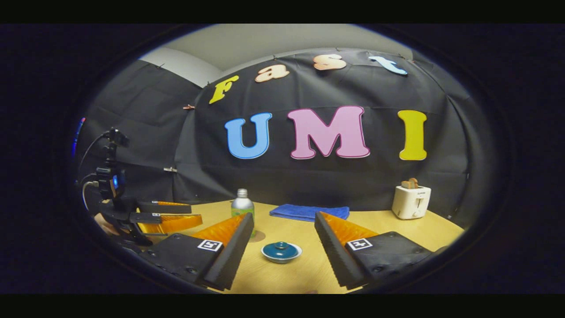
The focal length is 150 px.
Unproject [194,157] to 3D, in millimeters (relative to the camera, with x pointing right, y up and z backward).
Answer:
(-683, 144, -1025)

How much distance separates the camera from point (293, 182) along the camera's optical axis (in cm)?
73.8

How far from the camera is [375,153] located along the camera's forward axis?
0.506 metres

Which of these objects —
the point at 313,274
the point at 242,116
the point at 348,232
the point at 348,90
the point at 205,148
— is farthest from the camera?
the point at 205,148

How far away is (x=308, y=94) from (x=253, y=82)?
1.271 ft

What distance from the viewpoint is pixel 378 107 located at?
44.4 centimetres

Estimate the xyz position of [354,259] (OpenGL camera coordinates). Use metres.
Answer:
(0.043, -0.056, -0.059)

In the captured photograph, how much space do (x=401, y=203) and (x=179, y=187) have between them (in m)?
1.427

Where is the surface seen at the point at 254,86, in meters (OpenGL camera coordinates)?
(-0.146, 0.590, -0.719)

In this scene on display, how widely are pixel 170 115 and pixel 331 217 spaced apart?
1195 millimetres

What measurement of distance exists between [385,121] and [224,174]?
40.21 inches

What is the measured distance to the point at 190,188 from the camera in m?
1.011

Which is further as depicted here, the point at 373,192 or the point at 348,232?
the point at 373,192

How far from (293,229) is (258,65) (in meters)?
1.059

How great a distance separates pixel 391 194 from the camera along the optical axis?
1.654 ft

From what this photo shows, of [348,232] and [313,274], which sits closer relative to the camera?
[348,232]

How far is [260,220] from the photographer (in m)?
0.605

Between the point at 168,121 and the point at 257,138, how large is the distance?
724mm

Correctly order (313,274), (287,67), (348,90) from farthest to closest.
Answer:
(287,67)
(348,90)
(313,274)

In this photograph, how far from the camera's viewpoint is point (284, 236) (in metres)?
0.439

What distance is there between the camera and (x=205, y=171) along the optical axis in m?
1.040

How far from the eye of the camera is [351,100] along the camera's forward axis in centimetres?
49.7

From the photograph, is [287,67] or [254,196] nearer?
[287,67]
